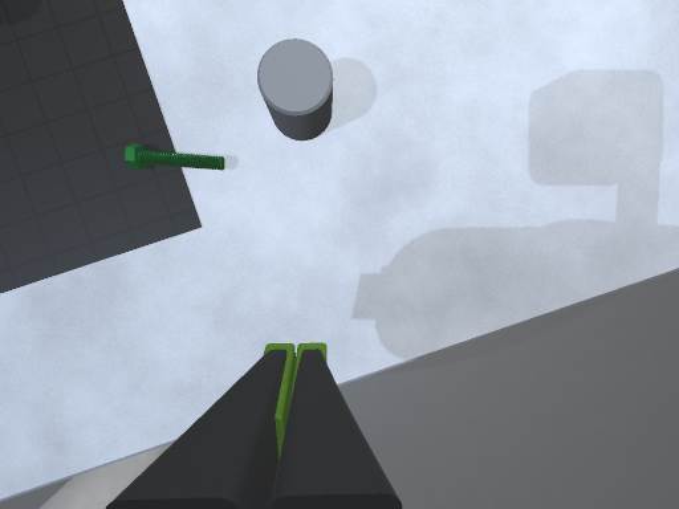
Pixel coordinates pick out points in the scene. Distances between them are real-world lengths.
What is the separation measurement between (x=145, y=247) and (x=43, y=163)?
0.183 ft

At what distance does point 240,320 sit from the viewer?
149 mm

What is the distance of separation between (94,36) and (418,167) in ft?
0.498

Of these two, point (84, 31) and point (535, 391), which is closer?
point (84, 31)

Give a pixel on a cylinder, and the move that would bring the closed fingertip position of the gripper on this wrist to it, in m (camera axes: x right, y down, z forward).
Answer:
[297,88], offset (-0.003, -0.091, 0.024)

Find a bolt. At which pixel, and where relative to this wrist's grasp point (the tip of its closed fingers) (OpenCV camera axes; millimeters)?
(170,159), offset (-59, -72, 46)

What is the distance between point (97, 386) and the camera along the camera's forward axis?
0.148m

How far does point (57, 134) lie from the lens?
14.3cm

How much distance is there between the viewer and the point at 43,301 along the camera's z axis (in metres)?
0.146

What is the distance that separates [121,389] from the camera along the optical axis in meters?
0.148

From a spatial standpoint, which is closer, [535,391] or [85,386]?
[85,386]

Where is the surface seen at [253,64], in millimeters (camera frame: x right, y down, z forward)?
(-38, -84, 145)

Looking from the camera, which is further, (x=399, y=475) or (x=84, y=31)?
(x=399, y=475)

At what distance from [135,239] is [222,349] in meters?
0.062

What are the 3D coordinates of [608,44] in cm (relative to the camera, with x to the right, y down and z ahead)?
(12.3, -9.6, 15.0)

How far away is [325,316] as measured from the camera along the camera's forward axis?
5.91 inches

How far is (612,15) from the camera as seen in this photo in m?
0.150

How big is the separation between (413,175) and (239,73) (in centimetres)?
9.0

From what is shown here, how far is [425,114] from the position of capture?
149 mm
